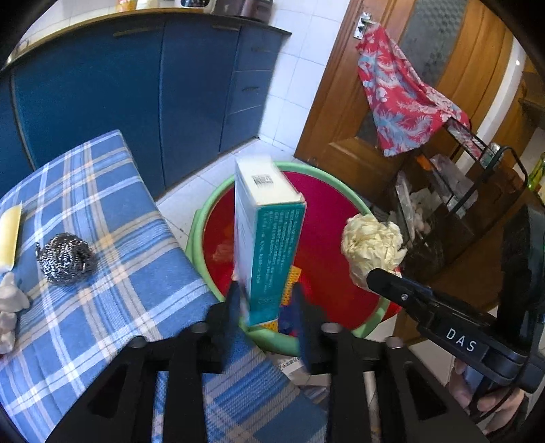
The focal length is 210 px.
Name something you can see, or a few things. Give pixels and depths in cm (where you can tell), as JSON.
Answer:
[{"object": "table", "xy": [112, 211], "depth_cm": 16.9}, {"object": "steel scourer", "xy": [66, 257]}]

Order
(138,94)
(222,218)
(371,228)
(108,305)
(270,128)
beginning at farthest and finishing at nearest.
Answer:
(270,128)
(138,94)
(222,218)
(371,228)
(108,305)

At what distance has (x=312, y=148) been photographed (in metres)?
1.19

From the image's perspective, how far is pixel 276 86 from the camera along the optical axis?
103.8 centimetres

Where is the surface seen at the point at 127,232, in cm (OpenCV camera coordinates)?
(-12.8, 0.0, 16.2)

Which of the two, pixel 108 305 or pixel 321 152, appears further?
pixel 321 152

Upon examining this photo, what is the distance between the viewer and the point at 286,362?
0.35 meters

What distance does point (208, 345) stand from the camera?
0.233ft

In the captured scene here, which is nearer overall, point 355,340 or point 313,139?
point 355,340

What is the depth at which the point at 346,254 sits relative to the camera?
0.553ft

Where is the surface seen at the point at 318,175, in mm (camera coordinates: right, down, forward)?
(75, -83, 292)

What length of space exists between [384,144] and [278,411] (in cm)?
94.3

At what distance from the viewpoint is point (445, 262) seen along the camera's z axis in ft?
1.91

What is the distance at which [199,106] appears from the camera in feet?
2.38

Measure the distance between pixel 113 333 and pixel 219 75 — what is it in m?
0.94

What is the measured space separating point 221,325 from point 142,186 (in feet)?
0.62

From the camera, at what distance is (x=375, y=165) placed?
1.04 meters

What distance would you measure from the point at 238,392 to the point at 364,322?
5.32 inches
